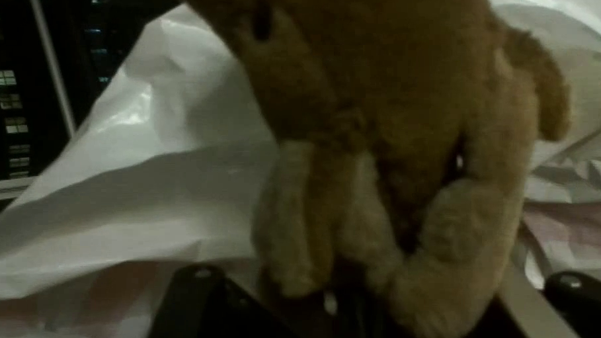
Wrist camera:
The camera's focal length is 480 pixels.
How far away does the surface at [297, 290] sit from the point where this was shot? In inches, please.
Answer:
3.8 in
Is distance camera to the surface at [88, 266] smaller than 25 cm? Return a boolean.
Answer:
True
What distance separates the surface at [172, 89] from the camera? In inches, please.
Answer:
5.9 in
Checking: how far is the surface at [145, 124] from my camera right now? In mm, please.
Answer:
149 mm
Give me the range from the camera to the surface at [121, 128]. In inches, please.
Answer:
5.8 in
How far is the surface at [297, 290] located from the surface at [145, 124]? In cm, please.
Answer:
8.0 cm
